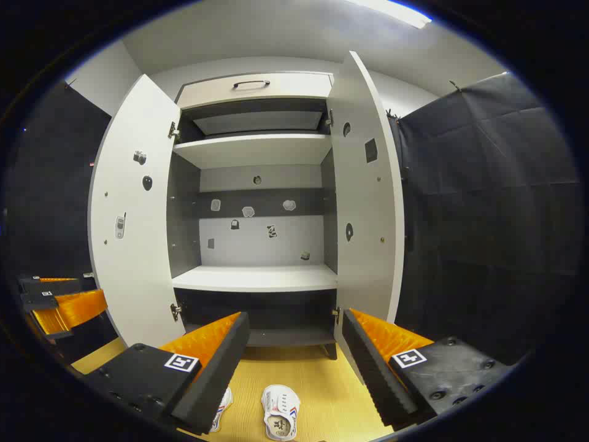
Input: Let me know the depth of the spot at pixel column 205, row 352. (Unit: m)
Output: 0.079
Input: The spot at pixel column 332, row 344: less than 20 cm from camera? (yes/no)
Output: No
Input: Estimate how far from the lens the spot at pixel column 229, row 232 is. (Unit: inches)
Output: 29.0
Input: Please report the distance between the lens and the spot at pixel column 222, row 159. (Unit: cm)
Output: 64.2
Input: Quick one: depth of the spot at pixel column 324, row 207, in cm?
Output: 73.2
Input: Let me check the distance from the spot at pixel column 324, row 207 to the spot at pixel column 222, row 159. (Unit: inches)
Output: 16.8
